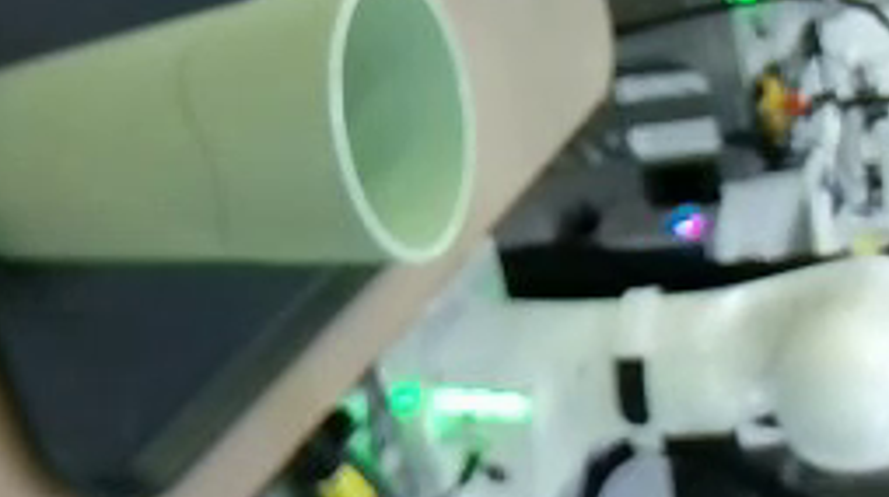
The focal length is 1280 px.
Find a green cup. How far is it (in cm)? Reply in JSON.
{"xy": [211, 120], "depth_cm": 34.3}
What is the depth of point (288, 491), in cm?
83.2
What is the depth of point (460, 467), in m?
0.986
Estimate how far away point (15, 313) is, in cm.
42.6
